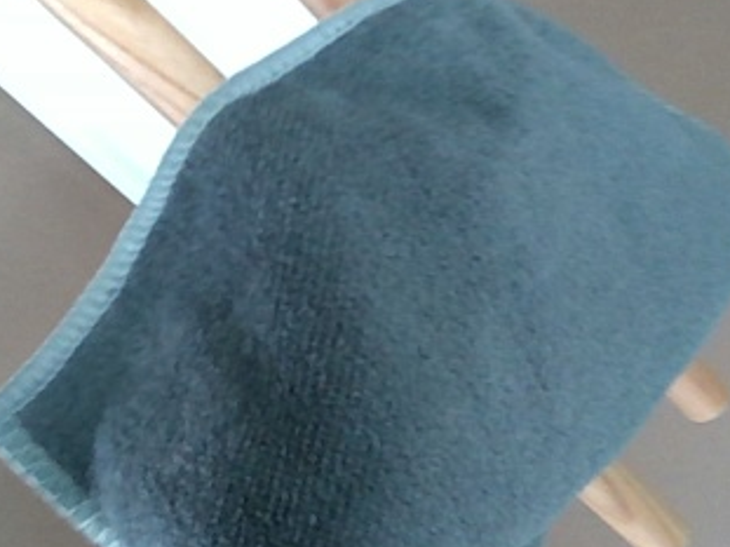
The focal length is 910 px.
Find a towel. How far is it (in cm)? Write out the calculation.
Position in the image: (421, 264)
Edges: (155, 175), (580, 484)
Apparent span = √((580 − 155)² + (484 − 175)²) = 525 px
Physical span ≈ 8.7 cm
Depth = focal length × physical span / apparent span = 910 × 8.7 / 525 = 15.1 cm
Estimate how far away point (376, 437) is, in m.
0.14
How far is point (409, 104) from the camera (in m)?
0.16
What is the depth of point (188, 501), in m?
0.13
